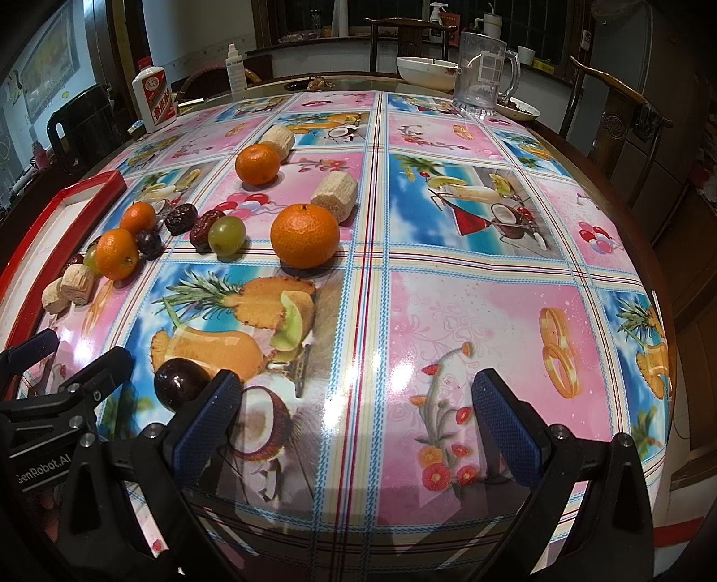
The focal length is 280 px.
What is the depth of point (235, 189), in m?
0.204
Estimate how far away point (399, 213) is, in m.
0.177
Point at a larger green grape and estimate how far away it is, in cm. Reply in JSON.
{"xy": [227, 233], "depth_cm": 14.4}
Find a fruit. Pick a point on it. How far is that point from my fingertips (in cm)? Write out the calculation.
Where the fingertips would meet: at (357, 370), depth: about 12.9 cm
Fruit: at (304, 231), depth: about 13.1 cm
Forward = object depth - fingertip depth = 13.1 - 12.9 = 0.2 cm
Right of the fingertips: about -2.6 cm
Down from the fingertips: about -6.8 cm
Total distance = sqrt(forward^2 + right^2 + down^2) = sqrt(0.2^2 + (-2.6)^2 + (-6.8)^2) = 7.3 cm
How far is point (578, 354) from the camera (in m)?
0.112
